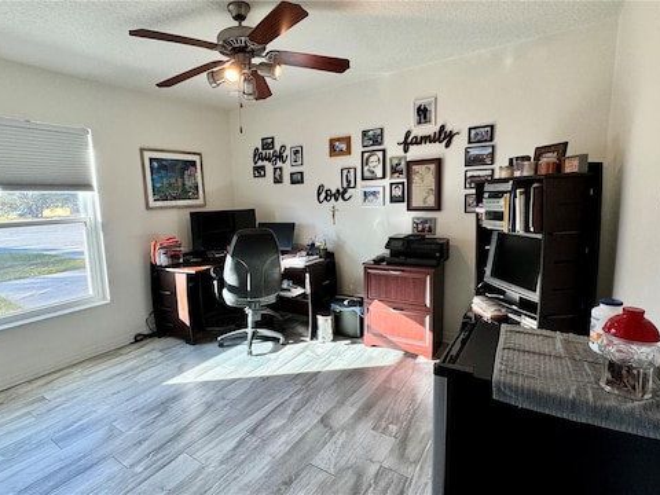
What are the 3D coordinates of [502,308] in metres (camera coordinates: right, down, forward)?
(1.11, 0.40, 2.47)

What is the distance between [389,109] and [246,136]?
169cm

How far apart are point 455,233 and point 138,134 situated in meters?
3.04

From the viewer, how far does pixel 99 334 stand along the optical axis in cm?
300

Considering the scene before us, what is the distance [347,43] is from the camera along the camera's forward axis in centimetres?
250

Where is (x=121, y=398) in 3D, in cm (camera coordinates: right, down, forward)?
(-145, 104, 233)

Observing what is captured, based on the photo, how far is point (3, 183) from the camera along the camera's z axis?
236cm

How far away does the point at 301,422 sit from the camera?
2136 millimetres

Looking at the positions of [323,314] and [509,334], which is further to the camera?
[323,314]

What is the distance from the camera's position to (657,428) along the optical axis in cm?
91

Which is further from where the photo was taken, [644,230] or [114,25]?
[114,25]

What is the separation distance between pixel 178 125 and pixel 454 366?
11.7ft

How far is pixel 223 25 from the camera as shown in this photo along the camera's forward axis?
2.11m

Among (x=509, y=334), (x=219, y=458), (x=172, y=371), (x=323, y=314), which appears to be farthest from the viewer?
(x=323, y=314)

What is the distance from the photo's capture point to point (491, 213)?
2.52 metres

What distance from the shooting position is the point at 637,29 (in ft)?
6.40

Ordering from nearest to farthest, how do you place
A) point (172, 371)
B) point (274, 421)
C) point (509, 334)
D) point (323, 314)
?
point (509, 334) < point (274, 421) < point (172, 371) < point (323, 314)

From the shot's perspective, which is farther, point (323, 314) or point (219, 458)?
point (323, 314)

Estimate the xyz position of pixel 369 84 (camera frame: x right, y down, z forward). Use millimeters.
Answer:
(341, -1494, 3339)

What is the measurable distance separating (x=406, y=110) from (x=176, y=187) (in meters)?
2.37

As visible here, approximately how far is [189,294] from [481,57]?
3115mm

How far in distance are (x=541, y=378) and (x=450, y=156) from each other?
7.78ft

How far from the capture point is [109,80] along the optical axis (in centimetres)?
287
